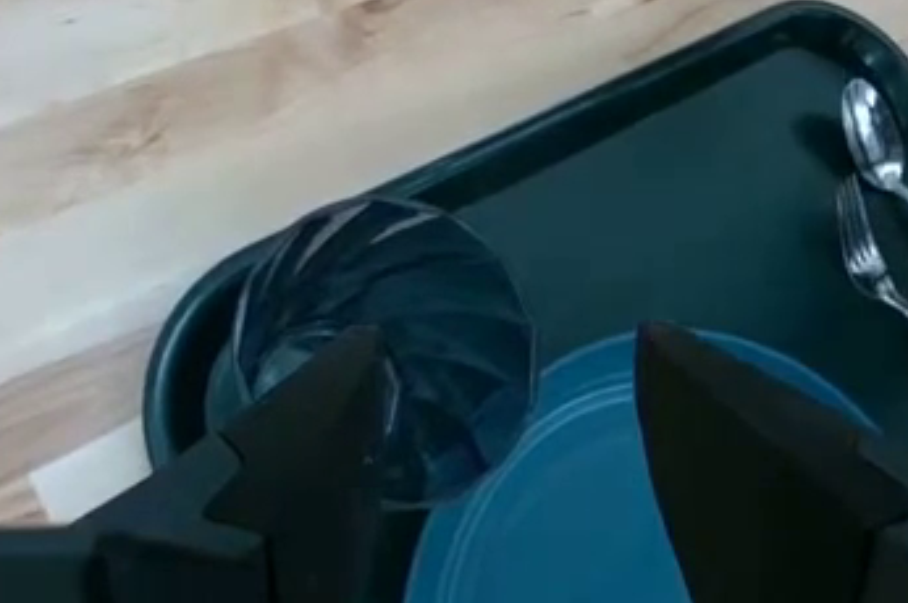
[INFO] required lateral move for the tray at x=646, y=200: right
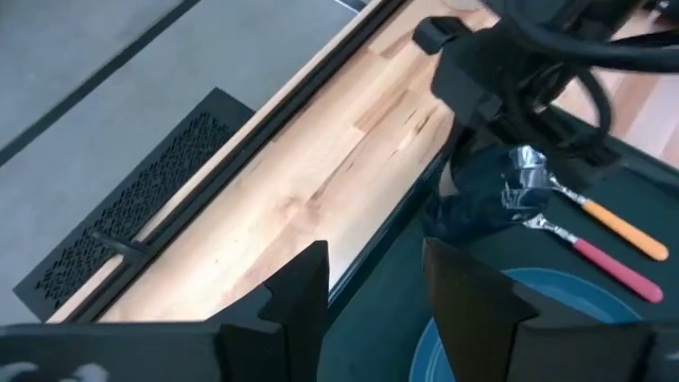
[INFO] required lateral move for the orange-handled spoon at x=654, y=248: right
